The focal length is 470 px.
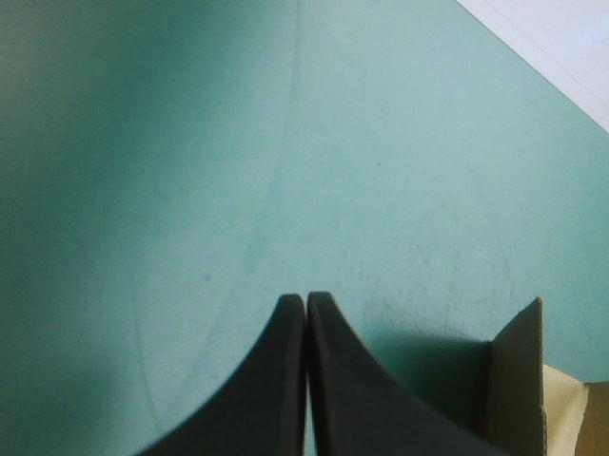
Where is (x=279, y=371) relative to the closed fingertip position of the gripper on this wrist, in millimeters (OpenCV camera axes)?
(-5, -3, -39)

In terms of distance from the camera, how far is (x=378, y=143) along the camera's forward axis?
0.380 m

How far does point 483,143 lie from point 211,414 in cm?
44.0

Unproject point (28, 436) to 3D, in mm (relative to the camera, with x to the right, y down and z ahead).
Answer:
(-116, 99, 202)

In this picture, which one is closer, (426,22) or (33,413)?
(33,413)

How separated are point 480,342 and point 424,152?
0.160 metres

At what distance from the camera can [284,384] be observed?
0.077 meters

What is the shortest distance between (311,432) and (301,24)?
29.9 centimetres

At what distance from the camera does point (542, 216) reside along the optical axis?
1.519 ft

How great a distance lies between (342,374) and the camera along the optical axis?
79 millimetres

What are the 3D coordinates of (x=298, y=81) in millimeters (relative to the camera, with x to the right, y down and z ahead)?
(-2, -94, 359)

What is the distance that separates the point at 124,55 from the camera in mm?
291

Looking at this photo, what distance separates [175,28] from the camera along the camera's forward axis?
1.043ft

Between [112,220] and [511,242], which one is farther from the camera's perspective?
[511,242]

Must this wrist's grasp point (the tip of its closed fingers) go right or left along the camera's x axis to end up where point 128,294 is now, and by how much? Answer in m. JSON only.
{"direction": "left", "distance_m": 0.090}

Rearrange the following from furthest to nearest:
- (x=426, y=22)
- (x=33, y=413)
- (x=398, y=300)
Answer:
1. (x=426, y=22)
2. (x=398, y=300)
3. (x=33, y=413)

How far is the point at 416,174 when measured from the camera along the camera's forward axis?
0.390 meters

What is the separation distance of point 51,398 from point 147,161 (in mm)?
129

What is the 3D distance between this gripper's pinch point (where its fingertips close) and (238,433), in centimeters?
5.8

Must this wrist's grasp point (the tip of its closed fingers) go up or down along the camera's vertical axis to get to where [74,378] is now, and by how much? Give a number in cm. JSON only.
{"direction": "down", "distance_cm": 4.9}

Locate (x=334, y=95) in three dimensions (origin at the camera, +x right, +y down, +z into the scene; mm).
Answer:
(27, -87, 374)

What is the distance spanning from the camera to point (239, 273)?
0.912ft

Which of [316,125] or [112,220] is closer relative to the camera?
[112,220]

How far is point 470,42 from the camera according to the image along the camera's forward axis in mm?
511

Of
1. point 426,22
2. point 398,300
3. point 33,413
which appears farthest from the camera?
point 426,22

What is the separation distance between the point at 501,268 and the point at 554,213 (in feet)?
0.391

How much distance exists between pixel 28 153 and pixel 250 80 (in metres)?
0.152
